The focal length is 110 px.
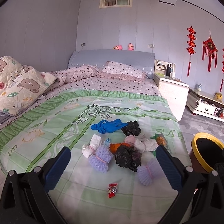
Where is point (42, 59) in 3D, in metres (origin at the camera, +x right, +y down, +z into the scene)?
(-1.337, -1.032, 1.553)

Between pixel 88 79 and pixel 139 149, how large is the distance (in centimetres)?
149.6

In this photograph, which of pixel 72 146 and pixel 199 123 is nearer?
pixel 72 146

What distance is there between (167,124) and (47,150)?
552 millimetres

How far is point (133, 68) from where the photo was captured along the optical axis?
5.757 ft

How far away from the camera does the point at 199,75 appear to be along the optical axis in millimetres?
1851

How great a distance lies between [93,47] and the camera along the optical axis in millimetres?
2336

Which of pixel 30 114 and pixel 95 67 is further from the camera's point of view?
pixel 95 67

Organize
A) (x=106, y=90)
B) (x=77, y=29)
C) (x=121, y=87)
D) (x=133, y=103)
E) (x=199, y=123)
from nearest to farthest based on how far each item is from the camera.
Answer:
1. (x=133, y=103)
2. (x=106, y=90)
3. (x=121, y=87)
4. (x=199, y=123)
5. (x=77, y=29)

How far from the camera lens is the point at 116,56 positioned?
2048 millimetres

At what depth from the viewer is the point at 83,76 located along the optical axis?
1632mm

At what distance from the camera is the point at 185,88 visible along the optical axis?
116.8cm

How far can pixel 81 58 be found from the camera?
222.8 cm

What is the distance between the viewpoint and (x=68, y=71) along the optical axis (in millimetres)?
1715

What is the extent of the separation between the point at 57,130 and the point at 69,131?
0.199ft

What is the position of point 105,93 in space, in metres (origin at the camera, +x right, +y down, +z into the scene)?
(-0.059, -0.170, 0.953)

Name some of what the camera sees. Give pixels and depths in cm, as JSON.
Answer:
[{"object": "bed", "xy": [47, 120], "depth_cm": 48.7}, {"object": "red wrapper", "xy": [112, 188], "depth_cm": 20.9}]

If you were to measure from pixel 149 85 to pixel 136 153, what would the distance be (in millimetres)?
1243
